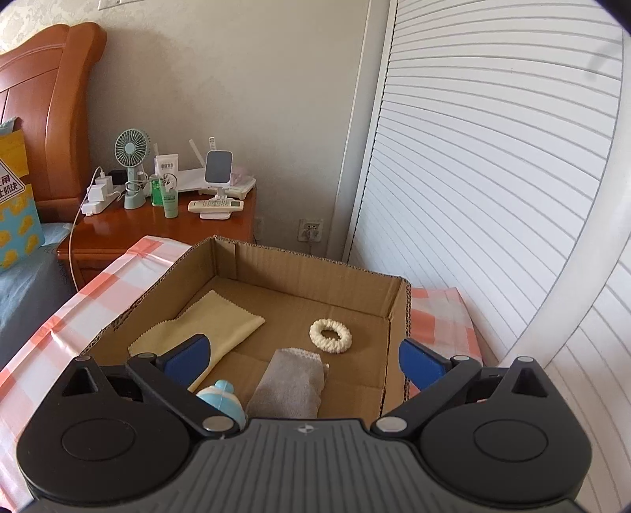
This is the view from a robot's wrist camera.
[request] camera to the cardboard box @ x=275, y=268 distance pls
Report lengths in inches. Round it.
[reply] 14 inches
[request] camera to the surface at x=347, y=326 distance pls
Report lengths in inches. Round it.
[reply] 14 inches
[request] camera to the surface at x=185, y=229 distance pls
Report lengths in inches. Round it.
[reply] 24 inches
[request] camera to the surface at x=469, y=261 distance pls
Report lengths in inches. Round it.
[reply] 17 inches
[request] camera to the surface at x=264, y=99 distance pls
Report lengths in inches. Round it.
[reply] 30 inches
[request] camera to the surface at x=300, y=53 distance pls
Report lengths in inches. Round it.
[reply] 27 inches
